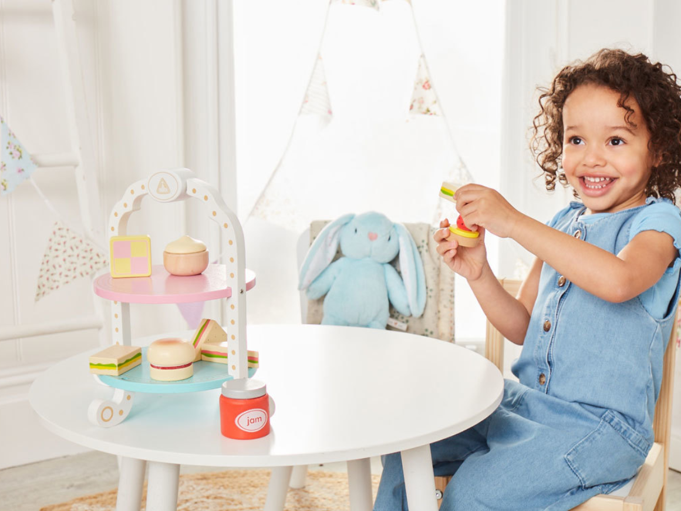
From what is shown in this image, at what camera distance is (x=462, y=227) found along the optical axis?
115 cm

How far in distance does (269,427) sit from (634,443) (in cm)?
55

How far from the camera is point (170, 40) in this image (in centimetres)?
202

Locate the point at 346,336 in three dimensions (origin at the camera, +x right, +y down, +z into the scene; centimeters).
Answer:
(1, 15, 133)

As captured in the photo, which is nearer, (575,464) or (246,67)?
(575,464)

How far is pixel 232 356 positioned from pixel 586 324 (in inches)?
22.2

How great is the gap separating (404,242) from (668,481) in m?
0.91

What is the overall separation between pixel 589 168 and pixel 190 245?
651mm

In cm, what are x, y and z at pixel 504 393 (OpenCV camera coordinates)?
(27, 23, 122)

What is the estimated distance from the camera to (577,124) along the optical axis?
3.94 feet

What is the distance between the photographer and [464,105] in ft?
7.13

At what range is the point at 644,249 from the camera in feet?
3.51

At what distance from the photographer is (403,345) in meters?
1.26

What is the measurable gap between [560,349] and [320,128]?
1.19 m

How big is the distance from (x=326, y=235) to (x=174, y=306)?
0.57 metres

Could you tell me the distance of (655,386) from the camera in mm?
1161

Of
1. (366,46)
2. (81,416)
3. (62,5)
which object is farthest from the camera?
(366,46)

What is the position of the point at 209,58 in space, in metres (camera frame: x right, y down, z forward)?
(-0.37, -0.56, 2.06)

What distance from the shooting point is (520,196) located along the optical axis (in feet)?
7.07

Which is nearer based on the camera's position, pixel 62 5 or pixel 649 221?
pixel 649 221

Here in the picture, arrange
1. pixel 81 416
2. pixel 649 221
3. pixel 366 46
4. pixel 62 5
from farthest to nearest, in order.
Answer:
pixel 366 46, pixel 62 5, pixel 649 221, pixel 81 416

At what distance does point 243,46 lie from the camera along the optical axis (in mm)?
2087
